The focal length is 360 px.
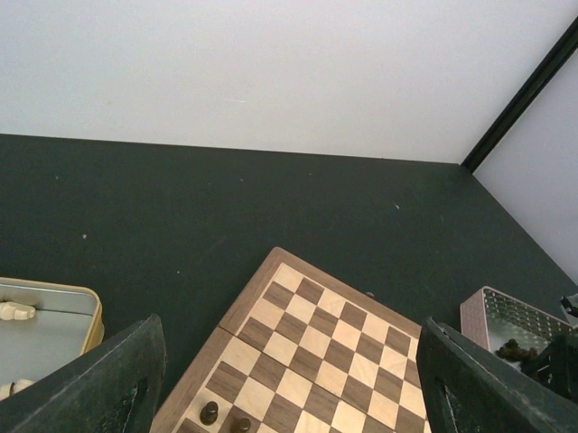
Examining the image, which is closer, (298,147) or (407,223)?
(407,223)

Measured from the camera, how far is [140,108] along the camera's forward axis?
1.856 ft

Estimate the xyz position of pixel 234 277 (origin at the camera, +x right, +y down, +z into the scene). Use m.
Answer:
(-0.071, 0.075, 0.451)

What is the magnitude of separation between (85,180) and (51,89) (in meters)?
0.146

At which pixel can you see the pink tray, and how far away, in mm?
[506, 316], 533 mm

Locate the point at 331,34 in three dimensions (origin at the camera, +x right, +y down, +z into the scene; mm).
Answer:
(67, -299, 570)

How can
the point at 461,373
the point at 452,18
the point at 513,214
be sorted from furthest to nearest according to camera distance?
the point at 513,214 → the point at 452,18 → the point at 461,373

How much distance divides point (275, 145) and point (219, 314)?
396 millimetres

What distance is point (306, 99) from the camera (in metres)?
0.647

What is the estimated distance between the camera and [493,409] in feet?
0.199

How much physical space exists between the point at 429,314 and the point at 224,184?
36.7 centimetres

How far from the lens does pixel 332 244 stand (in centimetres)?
54.8

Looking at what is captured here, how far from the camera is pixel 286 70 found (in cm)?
59.3

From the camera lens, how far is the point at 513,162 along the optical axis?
83.6 cm

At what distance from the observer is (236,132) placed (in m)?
0.654

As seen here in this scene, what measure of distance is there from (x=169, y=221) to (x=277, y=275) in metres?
0.169

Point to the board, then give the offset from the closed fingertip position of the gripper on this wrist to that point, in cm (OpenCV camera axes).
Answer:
(316, 352), offset (2.8, 11.3, 28.9)

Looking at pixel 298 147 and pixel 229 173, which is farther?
pixel 298 147

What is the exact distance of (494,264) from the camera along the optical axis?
25.11 inches
